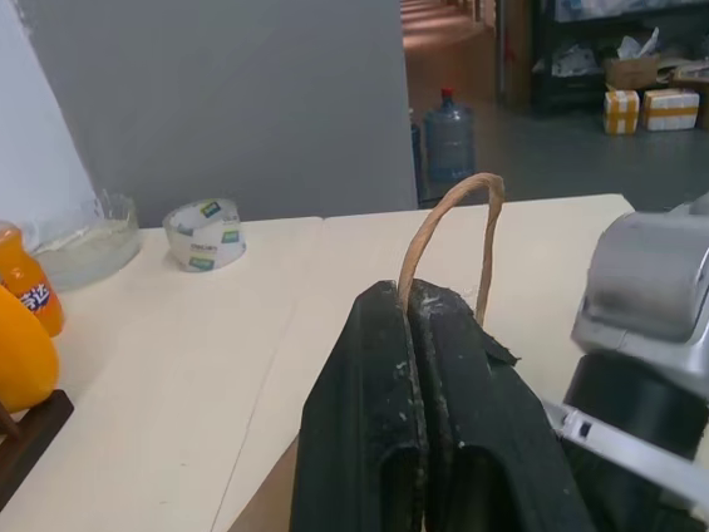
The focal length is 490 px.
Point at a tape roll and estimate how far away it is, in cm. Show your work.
Location: (205, 230)
Edge pixels: (171, 245), (239, 225)
Apparent span = sqrt((239 - 171)^2 + (245 - 225)^2) = 71 px
True span: about 8.4 cm
Distance from the camera = focal length * true span / apparent span = 490 * 8.4 / 71 = 58.0 cm
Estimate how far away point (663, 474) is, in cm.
16.0
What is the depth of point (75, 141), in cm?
74.5
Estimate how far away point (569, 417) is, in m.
0.181
